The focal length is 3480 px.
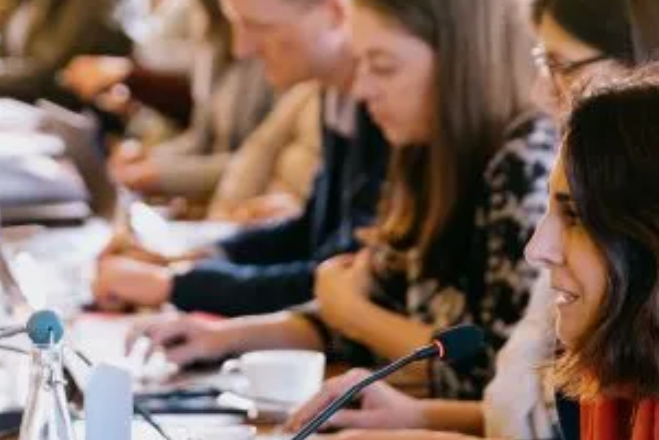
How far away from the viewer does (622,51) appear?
3.74 metres

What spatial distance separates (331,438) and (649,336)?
999 millimetres

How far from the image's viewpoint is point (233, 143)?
795 cm

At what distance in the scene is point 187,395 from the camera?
4.10 m

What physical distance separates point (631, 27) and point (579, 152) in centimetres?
110

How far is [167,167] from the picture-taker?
7.88m

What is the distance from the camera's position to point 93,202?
6.60 meters

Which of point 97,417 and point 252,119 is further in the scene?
point 252,119

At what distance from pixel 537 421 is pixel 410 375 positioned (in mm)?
592

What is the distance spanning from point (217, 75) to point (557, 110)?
13.9 ft

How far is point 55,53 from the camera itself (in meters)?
9.68

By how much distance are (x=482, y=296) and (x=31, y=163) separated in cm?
232

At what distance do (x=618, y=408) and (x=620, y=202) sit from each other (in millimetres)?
249

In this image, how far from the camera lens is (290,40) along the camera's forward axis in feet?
18.5

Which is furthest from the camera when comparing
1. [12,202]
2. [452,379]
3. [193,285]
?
[12,202]

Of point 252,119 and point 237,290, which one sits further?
point 252,119

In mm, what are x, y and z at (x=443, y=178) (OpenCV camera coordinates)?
(144, -52, 4387)

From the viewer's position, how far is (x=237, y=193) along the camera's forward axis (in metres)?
7.15

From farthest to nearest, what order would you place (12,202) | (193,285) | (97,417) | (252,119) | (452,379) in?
(252,119)
(12,202)
(193,285)
(452,379)
(97,417)

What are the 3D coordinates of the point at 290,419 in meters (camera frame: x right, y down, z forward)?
(-0.04, 0.22, 3.87)

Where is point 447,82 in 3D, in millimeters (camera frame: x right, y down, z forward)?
(151, -176, 4430)

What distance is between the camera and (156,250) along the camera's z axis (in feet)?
19.1

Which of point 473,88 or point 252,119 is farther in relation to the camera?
point 252,119
